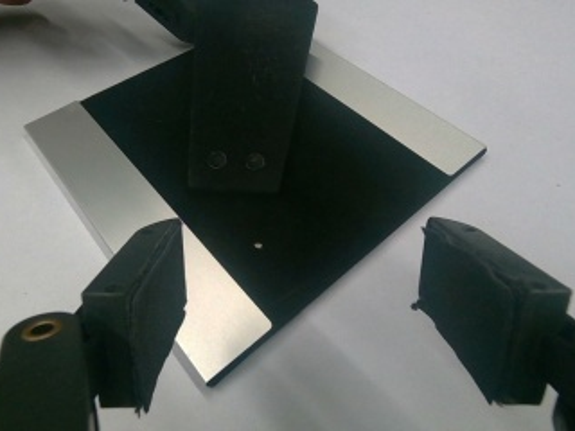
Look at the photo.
The spot at pixel (x=128, y=216) lies at roughly 16.5 cm from the camera.
The spot at pixel (x=275, y=166) sits 17.1 cm from the camera.
Looking at the spot at pixel (x=146, y=33) and the spot at pixel (x=218, y=115), the one further back is the spot at pixel (x=146, y=33).
The vector from the spot at pixel (x=331, y=413) to the spot at pixel (x=146, y=33) has a length of 23.8 cm.
The distance from the camera to the spot at pixel (x=331, y=413) is 12.7 cm.
